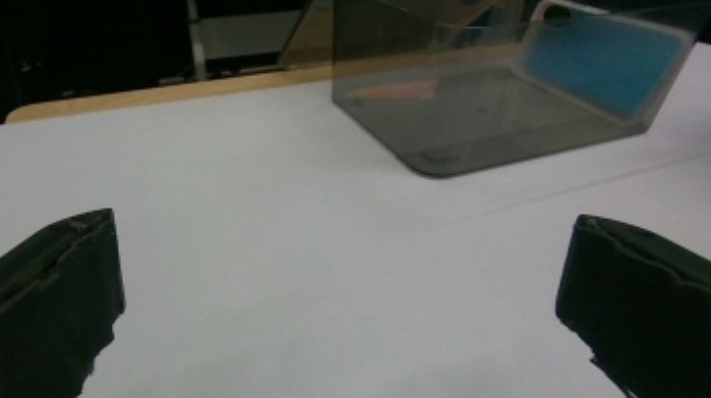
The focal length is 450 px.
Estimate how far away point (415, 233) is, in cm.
25.5
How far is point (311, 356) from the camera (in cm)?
19.0
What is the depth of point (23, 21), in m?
1.419
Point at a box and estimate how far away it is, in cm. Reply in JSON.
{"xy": [507, 64], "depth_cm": 26.2}
